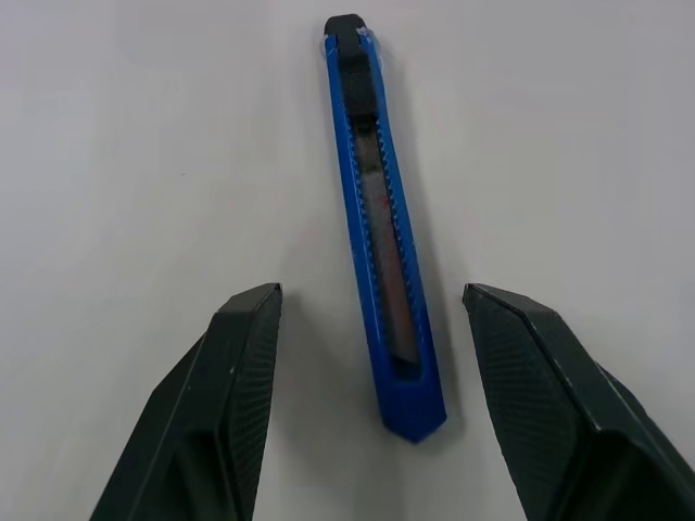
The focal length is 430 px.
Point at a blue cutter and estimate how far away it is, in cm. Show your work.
Location: (392, 297)
Opposite edges: (349, 234), (408, 223)
Size in the image = √((408 - 349)² + (234 - 223)²) = 60 px
Real size ≈ 1.5 cm
Distance from the camera = focal length · real size / size in the image = 430 · 1.5 / 60 = 10.8 cm
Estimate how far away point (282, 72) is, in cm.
13.4
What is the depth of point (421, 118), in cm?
12.5
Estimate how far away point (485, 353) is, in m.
0.09
